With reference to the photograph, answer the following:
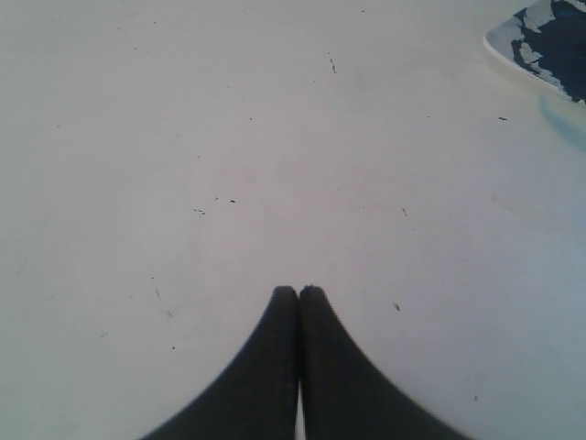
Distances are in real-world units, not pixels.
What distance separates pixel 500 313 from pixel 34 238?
0.291m

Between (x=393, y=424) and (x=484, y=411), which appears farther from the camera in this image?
(x=484, y=411)

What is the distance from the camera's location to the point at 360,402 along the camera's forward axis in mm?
68

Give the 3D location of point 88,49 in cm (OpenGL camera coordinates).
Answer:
(-21.2, 15.7, -47.7)

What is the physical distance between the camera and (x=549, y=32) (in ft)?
1.561

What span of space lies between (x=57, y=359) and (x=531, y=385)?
24.4 cm

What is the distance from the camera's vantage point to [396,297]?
26.3cm

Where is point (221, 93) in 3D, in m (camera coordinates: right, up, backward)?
(-0.065, 0.098, -0.419)

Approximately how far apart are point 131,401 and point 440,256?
0.194 metres

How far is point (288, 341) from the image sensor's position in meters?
0.088

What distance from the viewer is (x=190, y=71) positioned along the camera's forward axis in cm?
44.7

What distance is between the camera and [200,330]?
250 millimetres

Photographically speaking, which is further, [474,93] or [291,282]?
[474,93]

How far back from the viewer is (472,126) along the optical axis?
1.252ft

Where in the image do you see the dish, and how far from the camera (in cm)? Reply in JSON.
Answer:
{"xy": [549, 45], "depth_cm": 45.9}

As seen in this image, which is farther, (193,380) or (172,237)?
(172,237)

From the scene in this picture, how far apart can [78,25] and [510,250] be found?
1.631ft

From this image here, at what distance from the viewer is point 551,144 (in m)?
0.365
